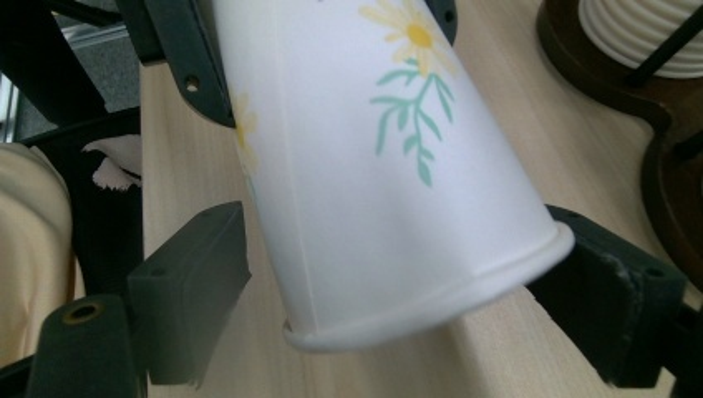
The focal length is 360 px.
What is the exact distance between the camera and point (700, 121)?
0.499 ft

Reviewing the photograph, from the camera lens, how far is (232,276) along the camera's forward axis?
8.5 cm

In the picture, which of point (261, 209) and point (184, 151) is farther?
point (184, 151)

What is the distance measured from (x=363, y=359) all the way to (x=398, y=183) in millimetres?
98

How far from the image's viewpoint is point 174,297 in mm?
61

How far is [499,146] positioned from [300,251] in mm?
42

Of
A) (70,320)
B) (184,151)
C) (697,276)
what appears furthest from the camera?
(184,151)

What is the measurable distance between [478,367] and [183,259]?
0.11 metres

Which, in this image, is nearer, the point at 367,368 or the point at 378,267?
the point at 378,267

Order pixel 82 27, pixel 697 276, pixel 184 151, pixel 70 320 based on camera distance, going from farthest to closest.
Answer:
pixel 82 27, pixel 184 151, pixel 697 276, pixel 70 320

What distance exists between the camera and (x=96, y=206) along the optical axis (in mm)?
238

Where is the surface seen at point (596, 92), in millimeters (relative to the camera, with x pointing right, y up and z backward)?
(116, 50, -169)

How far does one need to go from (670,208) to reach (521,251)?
12.5 cm

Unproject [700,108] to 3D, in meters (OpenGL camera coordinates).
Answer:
(0.150, 0.039, -0.154)

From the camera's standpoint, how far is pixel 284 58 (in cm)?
6.5

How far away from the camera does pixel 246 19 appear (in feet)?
0.23

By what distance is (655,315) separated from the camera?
60mm

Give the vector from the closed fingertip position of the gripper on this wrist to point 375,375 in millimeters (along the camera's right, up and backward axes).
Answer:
(0, -59, -20)

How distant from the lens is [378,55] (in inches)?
2.48

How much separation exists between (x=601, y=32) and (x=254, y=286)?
0.19 meters

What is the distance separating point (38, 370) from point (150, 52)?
2.33 inches

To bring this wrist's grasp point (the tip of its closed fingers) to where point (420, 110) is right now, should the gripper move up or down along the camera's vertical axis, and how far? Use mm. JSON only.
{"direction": "up", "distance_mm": 22}

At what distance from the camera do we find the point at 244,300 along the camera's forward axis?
0.475 feet

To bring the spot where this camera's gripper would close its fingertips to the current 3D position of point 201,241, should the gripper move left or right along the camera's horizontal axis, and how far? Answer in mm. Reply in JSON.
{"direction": "left", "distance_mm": 39}

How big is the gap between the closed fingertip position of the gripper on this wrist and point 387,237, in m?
0.05

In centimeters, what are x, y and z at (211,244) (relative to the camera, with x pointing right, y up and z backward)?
(-2.9, -1.0, -7.4)
